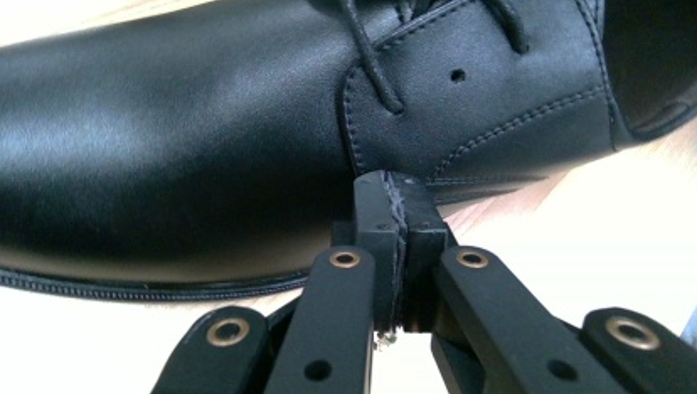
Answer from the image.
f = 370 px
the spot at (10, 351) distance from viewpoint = 12.3 cm
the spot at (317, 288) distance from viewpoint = 6.6 cm
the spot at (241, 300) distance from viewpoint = 14.7 cm
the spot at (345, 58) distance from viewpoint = 10.0 cm
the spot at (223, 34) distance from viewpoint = 10.3 cm
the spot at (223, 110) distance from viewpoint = 9.9 cm
